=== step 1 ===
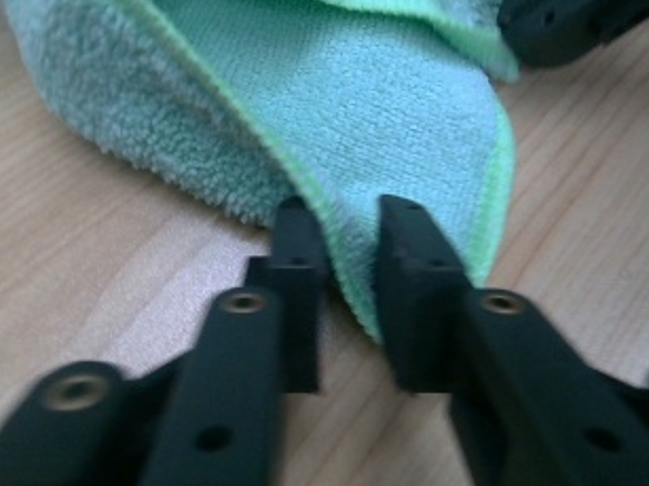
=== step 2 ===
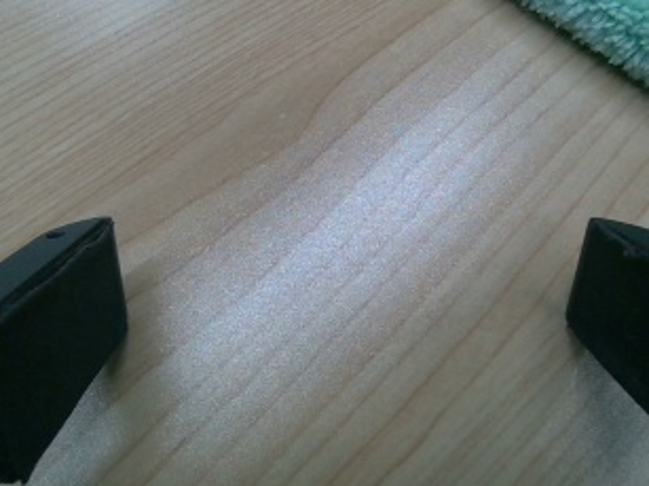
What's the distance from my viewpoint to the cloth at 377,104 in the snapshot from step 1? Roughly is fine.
0.11 m
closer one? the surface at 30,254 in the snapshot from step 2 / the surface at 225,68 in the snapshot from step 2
the surface at 30,254 in the snapshot from step 2
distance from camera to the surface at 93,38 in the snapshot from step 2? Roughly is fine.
0.13 m
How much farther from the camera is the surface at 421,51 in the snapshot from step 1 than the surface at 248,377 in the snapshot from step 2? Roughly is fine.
0.04 m
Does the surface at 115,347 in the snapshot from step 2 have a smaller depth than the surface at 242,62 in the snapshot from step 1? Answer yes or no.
yes
